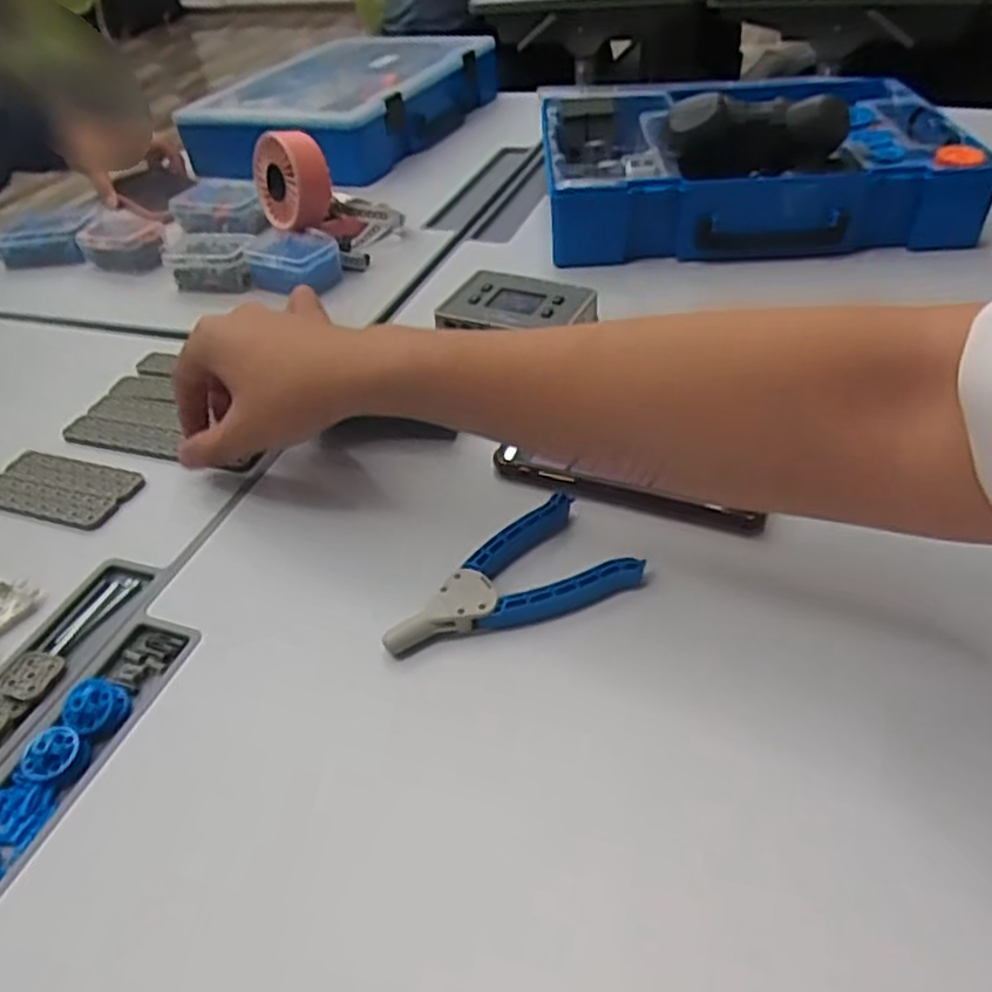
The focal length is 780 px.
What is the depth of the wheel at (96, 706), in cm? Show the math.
Opposite edges: (114, 683), (79, 736)
Physical size across the line of sight ~ 2.9 cm
Size in pixels = sqrt((114 - 79)**2 + (736 - 683)**2) = 64 px
Depth = focal length * physical size / size in pixels = 780 * 2.9 / 64 = 35.3 cm
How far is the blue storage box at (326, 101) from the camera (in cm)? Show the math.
Opposite edges: (177, 111), (472, 111)
Physical size across the line of sight ~ 37.6 cm
Size in pixels = 472 - 177 = 295 px
Depth = focal length * physical size / size in pixels = 780 * 37.6 / 295 = 99.4 cm
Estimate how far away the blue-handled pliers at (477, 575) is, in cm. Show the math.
Opposite edges: (390, 655), (641, 559)
Physical size across the line of sight ~ 13.6 cm
Size in pixels = sqrt((641 - 390)**2 + (655 - 559)**2) = 269 px
Depth = focal length * physical size / size in pixels = 780 * 13.6 / 269 = 39.4 cm
